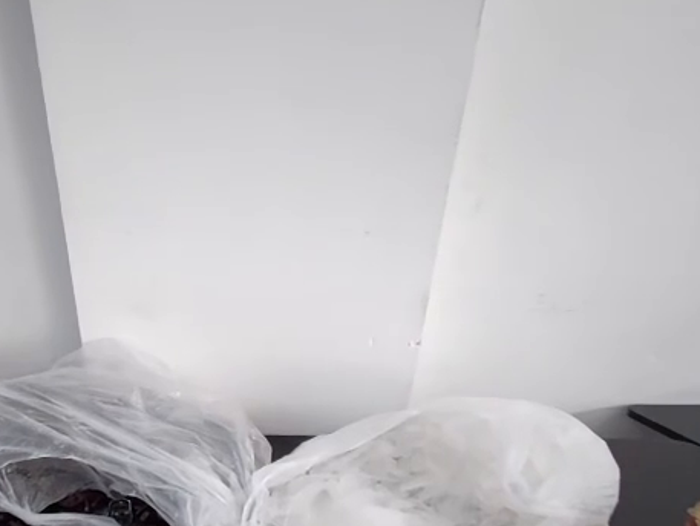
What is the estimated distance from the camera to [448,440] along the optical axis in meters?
0.502

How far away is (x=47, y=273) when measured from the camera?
1.789 ft

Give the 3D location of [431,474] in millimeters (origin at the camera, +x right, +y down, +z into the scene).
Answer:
(83, 280, 484)

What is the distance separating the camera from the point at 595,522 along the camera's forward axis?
409 mm

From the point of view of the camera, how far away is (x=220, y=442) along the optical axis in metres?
0.413

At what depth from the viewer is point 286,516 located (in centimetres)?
35.2

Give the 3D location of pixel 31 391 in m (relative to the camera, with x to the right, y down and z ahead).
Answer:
(-0.339, 0.179, 0.436)

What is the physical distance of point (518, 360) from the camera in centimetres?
79.1

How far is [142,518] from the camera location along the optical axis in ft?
1.190

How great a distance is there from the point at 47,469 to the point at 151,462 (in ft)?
0.458

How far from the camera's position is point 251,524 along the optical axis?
13.34 inches

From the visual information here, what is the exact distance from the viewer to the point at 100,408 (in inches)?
16.11

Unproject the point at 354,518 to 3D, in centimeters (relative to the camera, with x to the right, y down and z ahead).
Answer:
(1.0, 26.8, 36.0)
